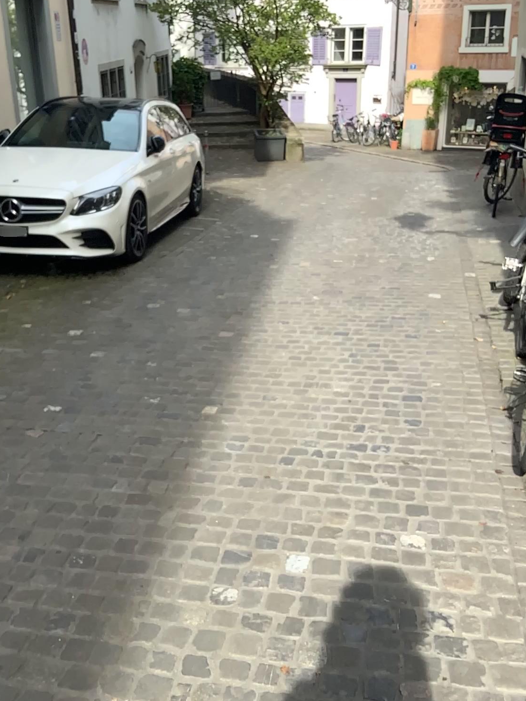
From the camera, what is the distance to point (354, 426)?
3600 mm

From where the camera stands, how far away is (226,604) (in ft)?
7.84

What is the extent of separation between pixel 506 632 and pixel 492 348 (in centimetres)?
249

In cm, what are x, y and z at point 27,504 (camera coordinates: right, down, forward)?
(-91, 60, 294)

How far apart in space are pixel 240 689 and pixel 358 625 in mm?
425

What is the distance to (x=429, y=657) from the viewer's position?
2175 millimetres

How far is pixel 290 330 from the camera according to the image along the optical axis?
4.85 meters

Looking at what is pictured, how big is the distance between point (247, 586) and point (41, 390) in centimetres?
200

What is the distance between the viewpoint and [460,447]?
134 inches

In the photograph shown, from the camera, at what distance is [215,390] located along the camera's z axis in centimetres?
402

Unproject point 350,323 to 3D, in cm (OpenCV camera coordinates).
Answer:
(56, -17, 494)

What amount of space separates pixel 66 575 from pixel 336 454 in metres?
1.30

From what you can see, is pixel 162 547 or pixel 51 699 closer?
pixel 51 699

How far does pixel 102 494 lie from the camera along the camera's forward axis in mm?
3026

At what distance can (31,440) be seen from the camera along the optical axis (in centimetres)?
347

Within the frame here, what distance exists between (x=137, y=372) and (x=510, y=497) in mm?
2134

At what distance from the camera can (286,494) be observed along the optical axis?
3028 mm

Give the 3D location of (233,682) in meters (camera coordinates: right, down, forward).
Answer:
(-0.08, 0.89, 2.08)

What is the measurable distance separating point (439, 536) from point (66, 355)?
2.62m
